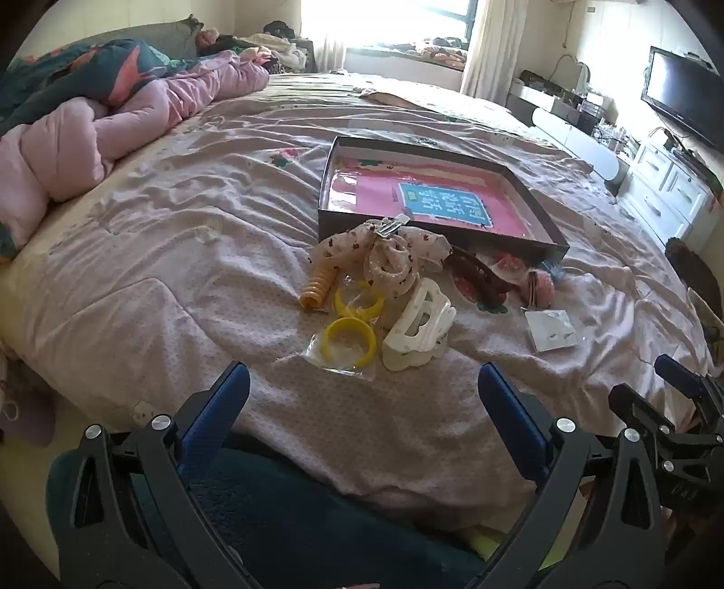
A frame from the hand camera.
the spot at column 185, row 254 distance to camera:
9.3 inches
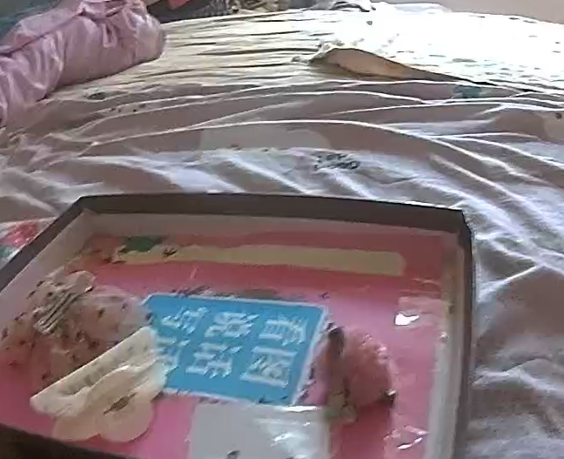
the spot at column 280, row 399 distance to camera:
10.3 inches
